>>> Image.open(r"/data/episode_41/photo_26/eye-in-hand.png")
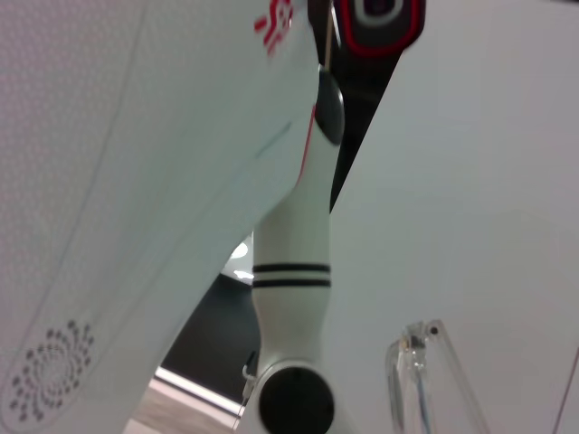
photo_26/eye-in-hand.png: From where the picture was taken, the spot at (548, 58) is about 30.3 inches away.
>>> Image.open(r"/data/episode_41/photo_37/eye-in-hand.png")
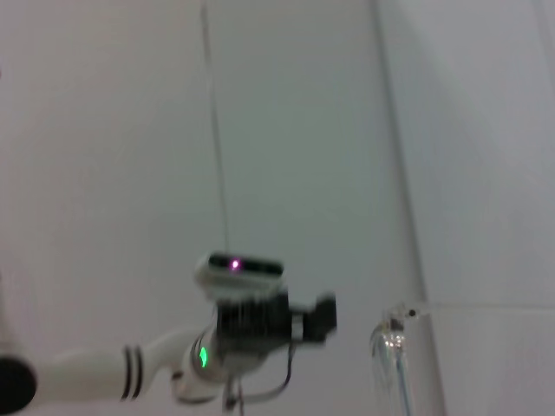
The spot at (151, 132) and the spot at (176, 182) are 3.5 inches apart.
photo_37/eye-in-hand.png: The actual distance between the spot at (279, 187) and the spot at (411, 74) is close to 12.5 inches.
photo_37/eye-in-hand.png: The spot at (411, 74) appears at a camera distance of 37.6 inches.
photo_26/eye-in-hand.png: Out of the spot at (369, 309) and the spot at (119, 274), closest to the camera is the spot at (119, 274).
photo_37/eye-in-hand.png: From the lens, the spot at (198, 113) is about 34.4 inches away.
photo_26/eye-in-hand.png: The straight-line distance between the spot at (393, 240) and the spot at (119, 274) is 21.0 inches.
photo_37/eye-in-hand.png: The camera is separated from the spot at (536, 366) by 29.2 inches.
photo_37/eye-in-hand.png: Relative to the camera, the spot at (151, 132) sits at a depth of 33.2 inches.
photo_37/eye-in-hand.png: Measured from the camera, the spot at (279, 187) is 35.7 inches away.
